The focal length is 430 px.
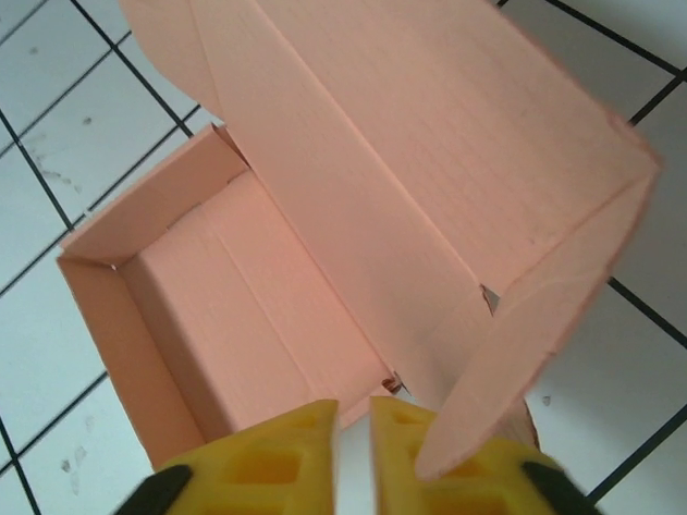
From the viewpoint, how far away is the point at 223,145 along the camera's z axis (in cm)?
22.1

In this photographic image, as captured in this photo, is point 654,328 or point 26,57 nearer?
point 654,328

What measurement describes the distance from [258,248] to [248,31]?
140 mm

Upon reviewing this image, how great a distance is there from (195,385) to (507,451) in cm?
19.6

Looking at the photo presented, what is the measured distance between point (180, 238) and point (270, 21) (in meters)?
0.180

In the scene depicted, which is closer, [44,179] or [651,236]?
[651,236]

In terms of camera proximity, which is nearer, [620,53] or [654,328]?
[654,328]

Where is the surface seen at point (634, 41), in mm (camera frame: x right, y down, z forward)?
(149, -110, 219)

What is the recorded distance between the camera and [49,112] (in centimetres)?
31.8

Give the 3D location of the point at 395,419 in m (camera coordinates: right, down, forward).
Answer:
(0.010, 0.030, 0.078)

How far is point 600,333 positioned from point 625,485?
6.1cm

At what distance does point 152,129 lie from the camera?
0.287m

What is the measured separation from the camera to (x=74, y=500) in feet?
0.755

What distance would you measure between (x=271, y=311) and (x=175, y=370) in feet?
0.204

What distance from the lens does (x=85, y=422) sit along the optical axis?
9.50 inches

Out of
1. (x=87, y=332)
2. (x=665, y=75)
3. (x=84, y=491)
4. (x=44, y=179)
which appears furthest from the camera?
(x=44, y=179)

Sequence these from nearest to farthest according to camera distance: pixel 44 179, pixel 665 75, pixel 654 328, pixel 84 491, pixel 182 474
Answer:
pixel 182 474, pixel 654 328, pixel 665 75, pixel 84 491, pixel 44 179

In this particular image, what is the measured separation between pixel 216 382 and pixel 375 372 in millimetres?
85

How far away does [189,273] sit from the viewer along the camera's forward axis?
24.9cm

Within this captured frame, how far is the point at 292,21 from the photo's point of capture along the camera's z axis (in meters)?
0.092

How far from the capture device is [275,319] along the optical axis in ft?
0.748

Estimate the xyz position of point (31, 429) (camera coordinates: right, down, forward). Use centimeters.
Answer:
(-18.3, 10.1, 24.9)

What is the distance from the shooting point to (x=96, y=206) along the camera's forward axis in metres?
0.282
